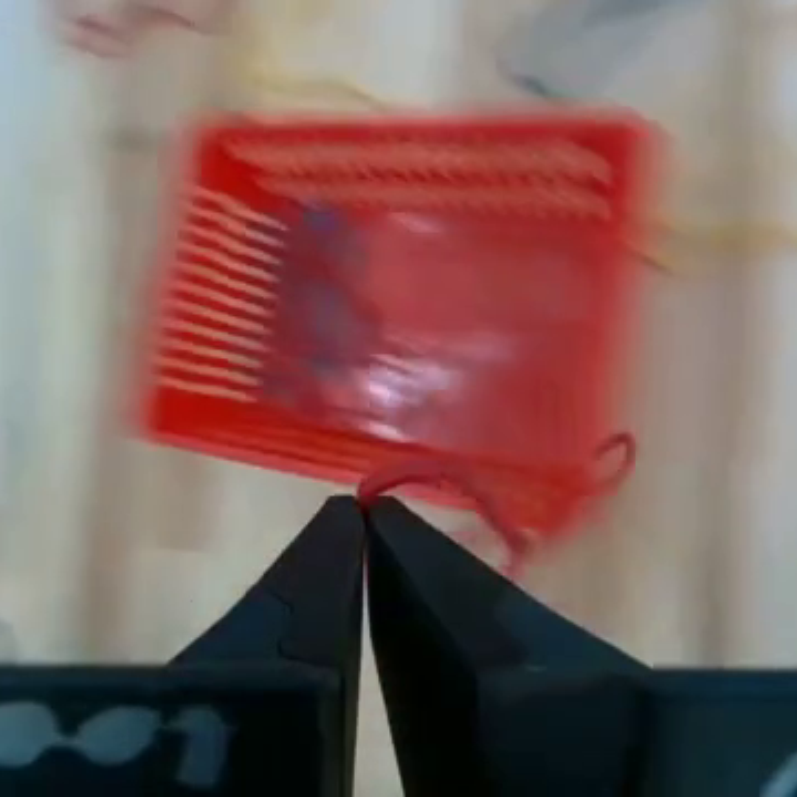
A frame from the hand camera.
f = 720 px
Input: Would the red basket make it through a 30 cm-wide passage? Write 1 for yes and 0 for no.
Output: 1
